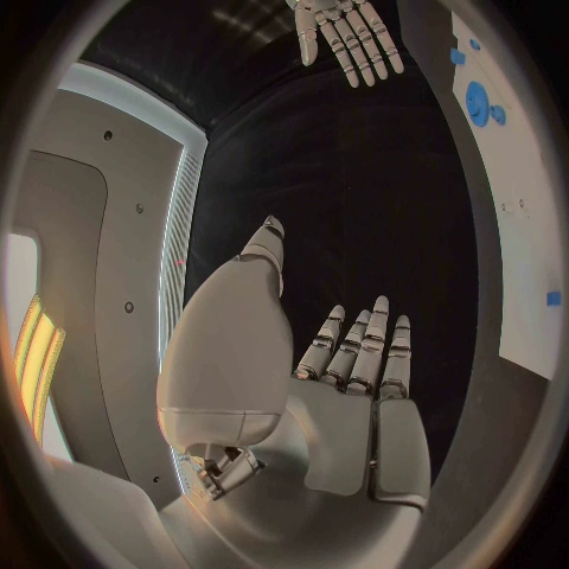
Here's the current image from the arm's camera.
<question>From the camera, how far is point [210, 190] in inches?</question>
<answer>About 37.3 inches.</answer>
<question>delta depth point [293, 197] vs point [404, 208] in inches?</question>
<answer>Roughly 8.4 inches.</answer>
<question>From the camera, how far is point [203, 117] in inches?</question>
<answer>That's 37.5 inches.</answer>
<question>What's the range from the camera to point [286, 133] in inches?</question>
<answer>I'd estimate 26.9 inches.</answer>
<question>Would point [192, 218] be more than 60 inches from the camera in this shot? (Y/N)</question>
<answer>N</answer>
